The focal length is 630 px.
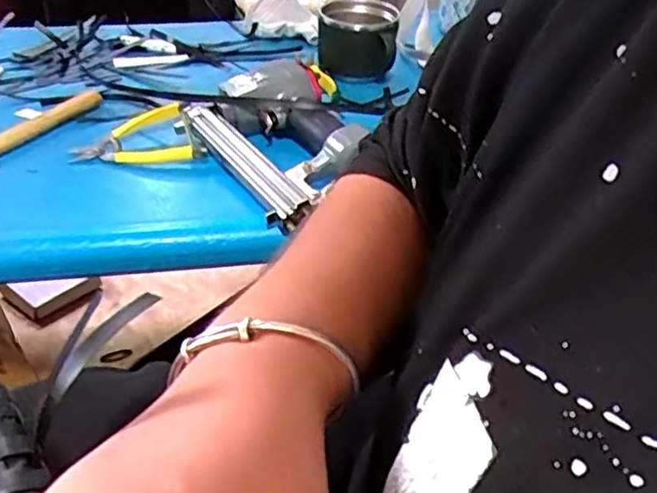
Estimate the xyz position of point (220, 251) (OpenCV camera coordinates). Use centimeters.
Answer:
(-9.9, 0.5, 57.1)

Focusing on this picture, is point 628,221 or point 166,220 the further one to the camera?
point 166,220

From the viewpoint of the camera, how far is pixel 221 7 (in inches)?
84.02

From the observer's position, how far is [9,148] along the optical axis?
663 millimetres

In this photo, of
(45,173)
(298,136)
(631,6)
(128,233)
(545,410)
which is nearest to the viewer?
(545,410)

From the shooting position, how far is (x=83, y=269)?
0.541m

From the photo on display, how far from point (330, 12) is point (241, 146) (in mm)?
295

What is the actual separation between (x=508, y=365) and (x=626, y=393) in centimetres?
3.2

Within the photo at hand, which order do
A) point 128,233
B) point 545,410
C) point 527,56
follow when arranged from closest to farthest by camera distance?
point 545,410
point 527,56
point 128,233

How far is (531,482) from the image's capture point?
164 mm

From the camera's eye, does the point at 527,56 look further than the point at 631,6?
Yes

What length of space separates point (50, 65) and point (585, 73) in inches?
33.91

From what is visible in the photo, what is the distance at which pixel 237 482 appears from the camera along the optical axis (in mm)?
161

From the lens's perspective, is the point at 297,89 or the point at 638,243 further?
the point at 297,89

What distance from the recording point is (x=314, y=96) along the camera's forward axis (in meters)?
0.705

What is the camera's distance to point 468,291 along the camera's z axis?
0.201 meters

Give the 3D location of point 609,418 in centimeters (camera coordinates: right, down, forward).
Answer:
(7.0, 4.3, 16.2)

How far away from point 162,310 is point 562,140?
3.019 ft

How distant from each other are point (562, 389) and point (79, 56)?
2.964ft

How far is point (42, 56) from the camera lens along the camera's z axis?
908mm

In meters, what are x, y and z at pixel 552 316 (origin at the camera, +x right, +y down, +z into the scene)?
(0.063, 0.020, 0.182)

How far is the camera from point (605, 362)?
169mm

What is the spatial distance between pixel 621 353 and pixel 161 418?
0.131 m
